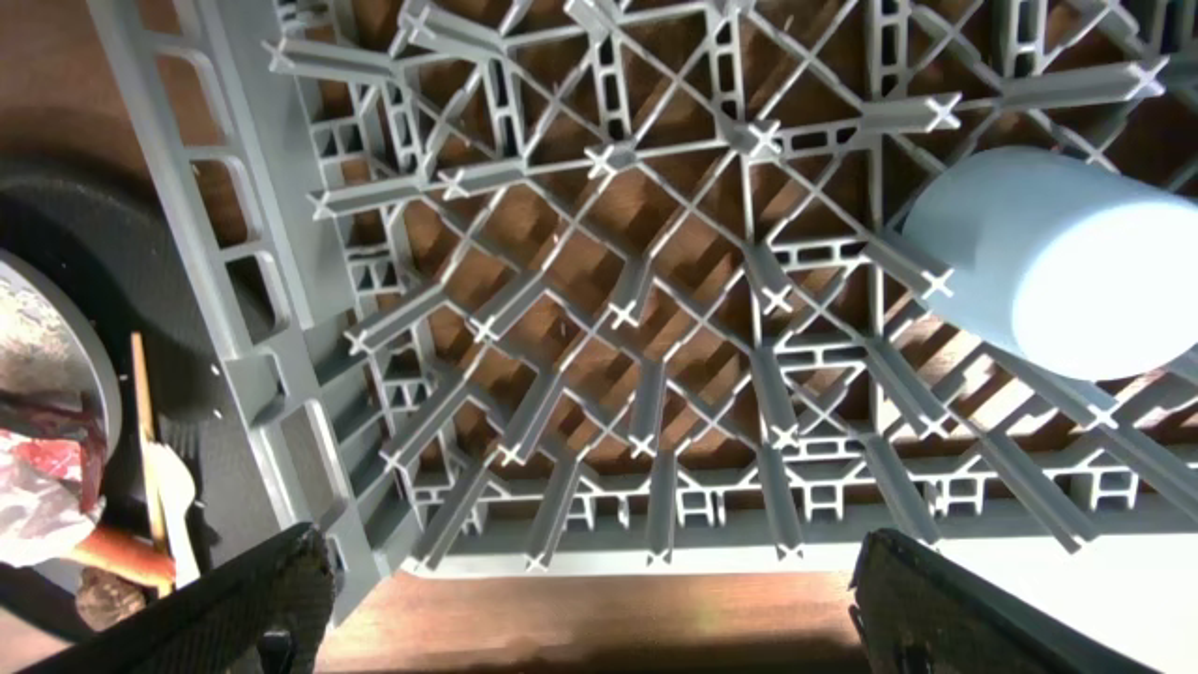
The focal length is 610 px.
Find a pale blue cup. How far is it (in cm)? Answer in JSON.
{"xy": [1067, 263], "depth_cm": 17.8}
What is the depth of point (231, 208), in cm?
33.2
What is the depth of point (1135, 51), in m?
0.235
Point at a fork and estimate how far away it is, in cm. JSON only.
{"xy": [167, 491], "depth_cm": 39.5}
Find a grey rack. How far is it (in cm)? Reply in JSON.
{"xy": [618, 281], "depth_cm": 29.0}
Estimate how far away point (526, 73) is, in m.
0.270
